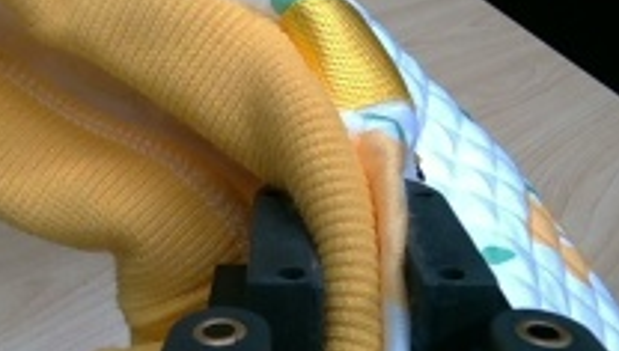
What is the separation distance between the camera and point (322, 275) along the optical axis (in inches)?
3.30

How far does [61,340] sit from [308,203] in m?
0.21

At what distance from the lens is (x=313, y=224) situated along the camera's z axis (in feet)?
0.28

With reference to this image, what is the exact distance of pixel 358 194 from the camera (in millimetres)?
86

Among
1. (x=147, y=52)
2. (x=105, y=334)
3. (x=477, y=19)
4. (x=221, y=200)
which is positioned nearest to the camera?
(x=147, y=52)

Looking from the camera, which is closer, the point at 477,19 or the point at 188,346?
the point at 188,346

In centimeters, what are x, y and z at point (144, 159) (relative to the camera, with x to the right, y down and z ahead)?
(-3.0, -0.3, 11.6)

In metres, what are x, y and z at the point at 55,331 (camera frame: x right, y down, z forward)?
(-0.106, 0.065, 0.262)

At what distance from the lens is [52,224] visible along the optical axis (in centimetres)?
10.8

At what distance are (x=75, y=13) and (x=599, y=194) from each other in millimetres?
384

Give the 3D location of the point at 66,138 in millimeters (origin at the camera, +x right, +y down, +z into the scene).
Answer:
(-43, -7, 112)

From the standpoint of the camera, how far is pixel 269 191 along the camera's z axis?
9.9 cm

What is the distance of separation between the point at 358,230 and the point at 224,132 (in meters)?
0.03

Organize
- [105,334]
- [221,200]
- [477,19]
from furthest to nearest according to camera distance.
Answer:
[477,19], [105,334], [221,200]

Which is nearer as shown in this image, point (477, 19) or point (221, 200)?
point (221, 200)

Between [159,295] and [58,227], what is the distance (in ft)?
0.08

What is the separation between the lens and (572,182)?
41.0cm

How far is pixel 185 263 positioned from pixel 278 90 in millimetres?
42

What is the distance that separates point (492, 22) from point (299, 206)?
0.48 m

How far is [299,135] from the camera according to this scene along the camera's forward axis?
0.09 meters

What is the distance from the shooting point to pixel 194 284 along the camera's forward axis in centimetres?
11.9

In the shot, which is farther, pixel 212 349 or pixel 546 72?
pixel 546 72

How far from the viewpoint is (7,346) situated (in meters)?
0.25
